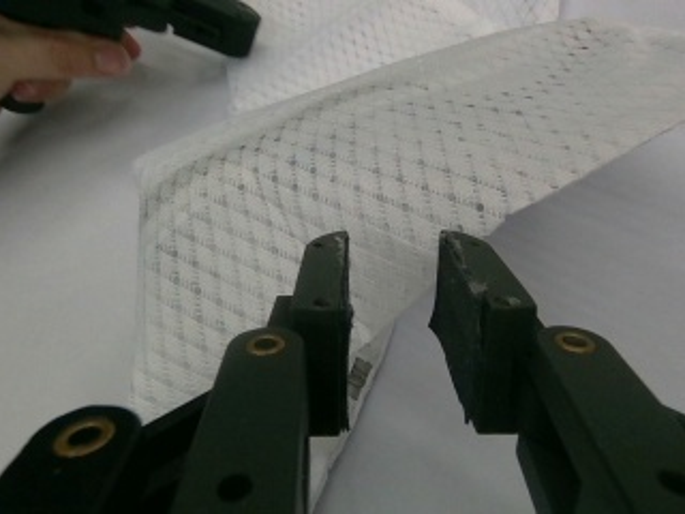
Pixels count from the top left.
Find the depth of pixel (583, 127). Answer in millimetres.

130

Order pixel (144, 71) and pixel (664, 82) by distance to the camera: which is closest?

pixel (664, 82)

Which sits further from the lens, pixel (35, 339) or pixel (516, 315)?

pixel (35, 339)

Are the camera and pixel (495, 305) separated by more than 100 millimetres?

No.

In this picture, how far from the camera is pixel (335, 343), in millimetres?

77

